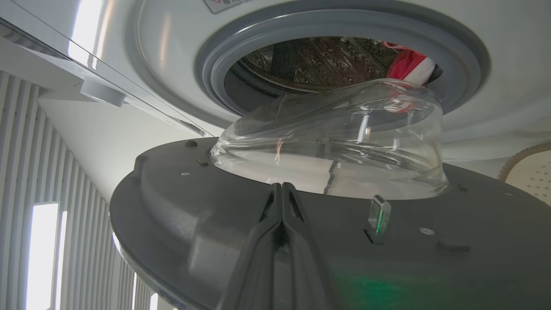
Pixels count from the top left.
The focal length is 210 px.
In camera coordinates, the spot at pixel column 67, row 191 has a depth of 1.3 metres.
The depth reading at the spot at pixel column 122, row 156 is 1.4 metres.
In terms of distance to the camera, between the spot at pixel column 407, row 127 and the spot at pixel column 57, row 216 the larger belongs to the spot at pixel column 57, row 216.
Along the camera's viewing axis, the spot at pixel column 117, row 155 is 1.4 metres out.
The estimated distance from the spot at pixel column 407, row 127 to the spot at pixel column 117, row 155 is 1.7 metres.
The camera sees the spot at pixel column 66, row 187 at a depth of 1.3 metres.
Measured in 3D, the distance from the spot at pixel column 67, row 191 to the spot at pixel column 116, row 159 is 0.3 metres.
